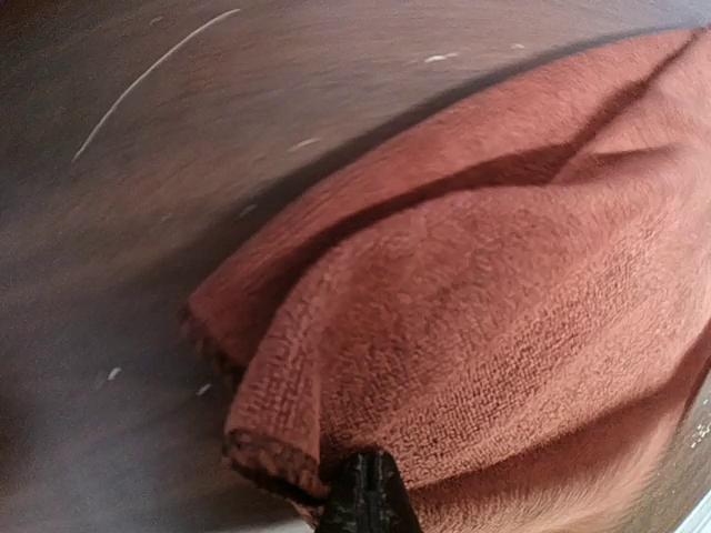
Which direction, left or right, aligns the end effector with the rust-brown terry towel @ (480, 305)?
Right.
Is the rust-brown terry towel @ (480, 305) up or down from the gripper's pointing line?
Up.
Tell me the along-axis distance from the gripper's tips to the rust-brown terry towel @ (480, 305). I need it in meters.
Approximately 0.020 meters.
